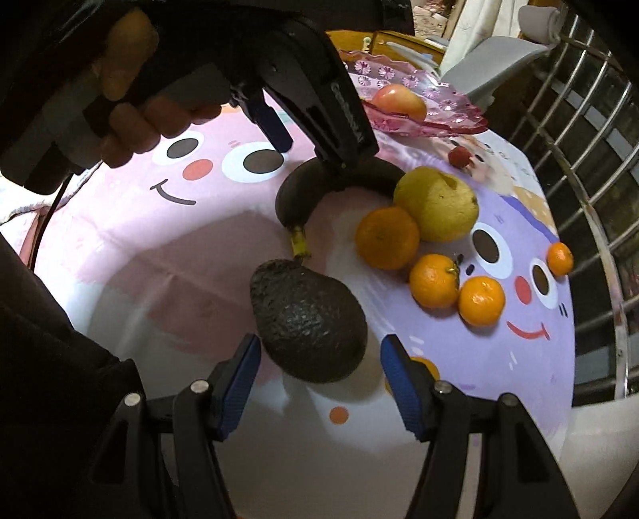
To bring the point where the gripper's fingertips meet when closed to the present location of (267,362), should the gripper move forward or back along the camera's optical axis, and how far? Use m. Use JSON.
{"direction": "forward", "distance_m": 0.021}

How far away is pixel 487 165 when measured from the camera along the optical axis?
29.0 cm

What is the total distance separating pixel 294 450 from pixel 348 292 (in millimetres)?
108

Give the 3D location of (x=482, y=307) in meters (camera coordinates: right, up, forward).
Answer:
(0.119, -0.024, 0.151)

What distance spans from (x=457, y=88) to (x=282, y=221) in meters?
0.775

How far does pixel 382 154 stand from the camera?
252mm

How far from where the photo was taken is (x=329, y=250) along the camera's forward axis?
18.9cm

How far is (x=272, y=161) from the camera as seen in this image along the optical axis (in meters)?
0.226

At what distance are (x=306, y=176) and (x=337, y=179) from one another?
0.094 feet

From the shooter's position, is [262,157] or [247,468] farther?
[262,157]

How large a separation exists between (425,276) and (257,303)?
11.2 cm

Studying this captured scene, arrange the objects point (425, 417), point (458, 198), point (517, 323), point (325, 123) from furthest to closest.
point (517, 323) → point (458, 198) → point (325, 123) → point (425, 417)

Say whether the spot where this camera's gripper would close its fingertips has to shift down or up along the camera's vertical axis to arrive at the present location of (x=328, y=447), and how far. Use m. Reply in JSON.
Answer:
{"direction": "down", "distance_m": 0.076}

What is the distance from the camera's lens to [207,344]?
0.489ft

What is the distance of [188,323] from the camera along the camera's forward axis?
0.153m

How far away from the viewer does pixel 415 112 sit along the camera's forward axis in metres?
0.224

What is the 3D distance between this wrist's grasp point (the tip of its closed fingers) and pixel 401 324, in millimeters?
71

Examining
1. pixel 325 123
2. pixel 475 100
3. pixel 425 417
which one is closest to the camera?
pixel 425 417

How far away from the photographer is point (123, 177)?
20.6cm

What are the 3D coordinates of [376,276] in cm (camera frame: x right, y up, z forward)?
(4.3, -0.2, 18.4)

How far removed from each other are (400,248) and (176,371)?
17.7cm

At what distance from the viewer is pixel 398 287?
0.182 metres

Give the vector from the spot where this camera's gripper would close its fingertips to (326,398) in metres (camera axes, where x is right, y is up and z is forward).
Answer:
(0.003, -0.044, 0.015)

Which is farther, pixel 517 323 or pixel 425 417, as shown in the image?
pixel 517 323

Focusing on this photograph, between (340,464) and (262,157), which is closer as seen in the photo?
(340,464)

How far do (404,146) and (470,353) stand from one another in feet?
0.818

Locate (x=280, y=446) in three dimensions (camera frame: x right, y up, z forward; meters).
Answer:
(-0.026, -0.110, 0.127)
